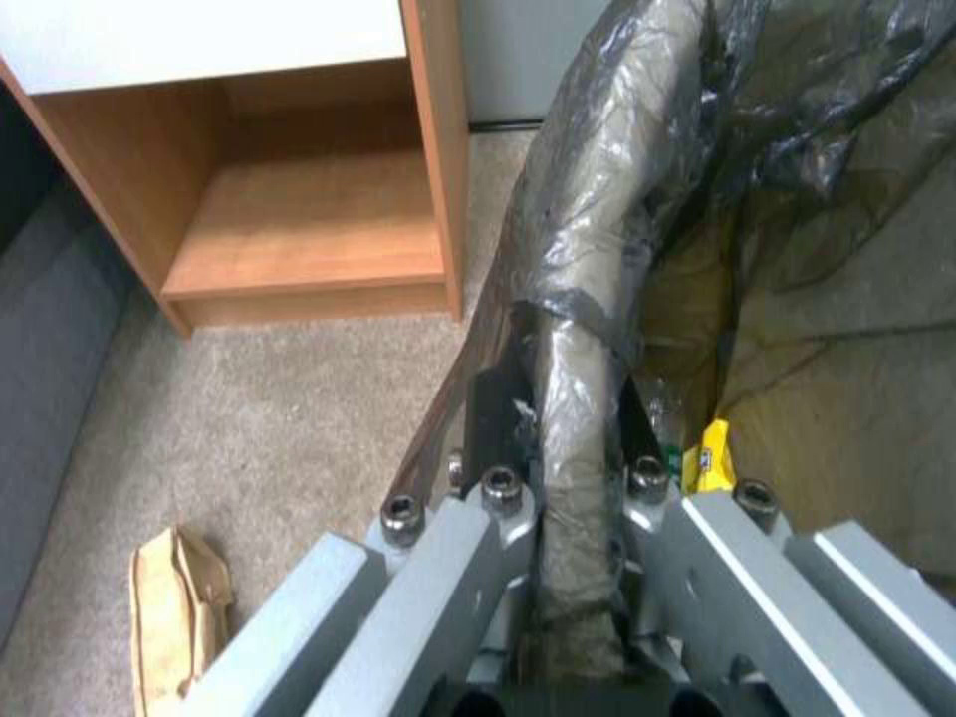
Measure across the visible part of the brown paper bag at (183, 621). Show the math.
Physical size ≈ 8.9 cm
Edges: (131, 621), (228, 621)
Apparent size = 228 - 131 = 97 px
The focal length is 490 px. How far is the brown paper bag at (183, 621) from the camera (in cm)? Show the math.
Depth = focal length · physical size / apparent size = 490 · 8.9 / 97 = 45.0 cm
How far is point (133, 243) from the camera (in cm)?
57.8
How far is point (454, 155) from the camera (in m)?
0.624
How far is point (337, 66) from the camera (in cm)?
74.8
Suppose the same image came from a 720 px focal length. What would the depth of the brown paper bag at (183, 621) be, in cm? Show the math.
Depth = focal length · physical size / apparent size = 720 · 8.9 / 97 = 66.1 cm
